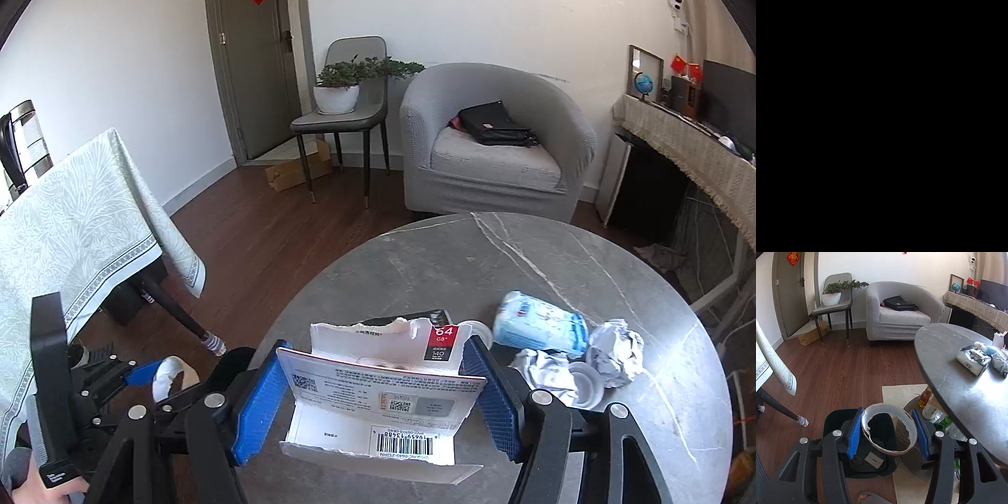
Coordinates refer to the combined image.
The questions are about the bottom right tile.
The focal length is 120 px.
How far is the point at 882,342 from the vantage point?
1254 millimetres

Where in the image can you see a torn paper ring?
(888,429)

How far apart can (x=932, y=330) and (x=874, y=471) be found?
60.2 cm

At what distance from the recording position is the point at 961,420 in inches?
4.01

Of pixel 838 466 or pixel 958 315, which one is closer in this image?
pixel 838 466

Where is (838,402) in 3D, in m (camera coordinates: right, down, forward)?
(-0.275, 0.156, 0.715)

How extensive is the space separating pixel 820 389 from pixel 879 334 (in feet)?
2.207

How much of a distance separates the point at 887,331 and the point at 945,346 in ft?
2.805

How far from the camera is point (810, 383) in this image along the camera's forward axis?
821 mm

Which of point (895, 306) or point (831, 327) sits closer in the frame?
point (895, 306)

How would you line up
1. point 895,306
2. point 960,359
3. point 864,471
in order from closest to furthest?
1. point 960,359
2. point 864,471
3. point 895,306

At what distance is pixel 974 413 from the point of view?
10.6 centimetres

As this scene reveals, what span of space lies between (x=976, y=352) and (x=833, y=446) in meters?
0.237

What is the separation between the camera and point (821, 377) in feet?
2.869

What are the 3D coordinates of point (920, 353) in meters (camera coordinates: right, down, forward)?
(0.064, -0.041, 0.188)

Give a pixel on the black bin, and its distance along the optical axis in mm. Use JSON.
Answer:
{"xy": [861, 446], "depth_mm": 525}

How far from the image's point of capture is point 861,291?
3.807ft

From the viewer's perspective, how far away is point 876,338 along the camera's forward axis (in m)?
1.056

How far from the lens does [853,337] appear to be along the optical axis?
4.436 ft
